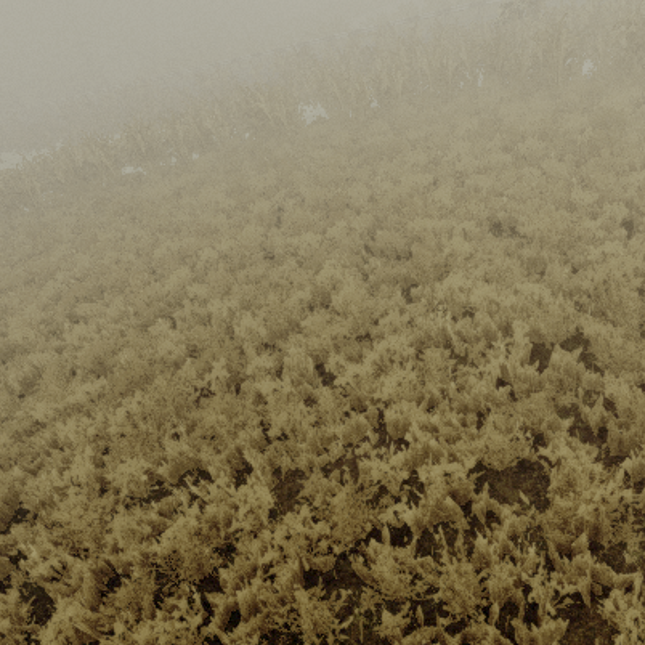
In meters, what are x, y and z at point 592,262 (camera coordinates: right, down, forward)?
(3.83, -0.86, 7.11)

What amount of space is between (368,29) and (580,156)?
2758 centimetres

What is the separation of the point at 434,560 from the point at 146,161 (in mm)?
17710

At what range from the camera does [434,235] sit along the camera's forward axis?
8.78 m

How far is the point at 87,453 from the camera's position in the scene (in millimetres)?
6092

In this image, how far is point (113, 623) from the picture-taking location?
14.8 feet

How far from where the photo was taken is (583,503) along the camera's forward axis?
3.93 m

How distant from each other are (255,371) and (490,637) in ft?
14.2

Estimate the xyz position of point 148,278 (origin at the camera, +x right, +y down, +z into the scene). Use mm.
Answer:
(-3318, -864, 9944)

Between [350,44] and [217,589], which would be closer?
[217,589]

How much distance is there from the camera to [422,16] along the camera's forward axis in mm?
30617

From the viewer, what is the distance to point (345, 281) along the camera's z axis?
808 centimetres

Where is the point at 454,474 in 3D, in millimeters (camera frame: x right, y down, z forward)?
(1199, 1358, 4618)

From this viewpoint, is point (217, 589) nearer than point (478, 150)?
Yes

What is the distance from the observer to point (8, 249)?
14.9 meters

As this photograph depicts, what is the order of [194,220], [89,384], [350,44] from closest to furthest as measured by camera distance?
[89,384] → [194,220] → [350,44]

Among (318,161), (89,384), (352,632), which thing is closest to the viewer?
(352,632)

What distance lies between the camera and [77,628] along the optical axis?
15.4ft

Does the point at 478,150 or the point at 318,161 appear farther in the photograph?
the point at 318,161

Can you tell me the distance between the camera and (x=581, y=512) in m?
3.96

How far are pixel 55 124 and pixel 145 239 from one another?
2930cm

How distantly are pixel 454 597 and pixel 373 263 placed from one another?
5.74 meters
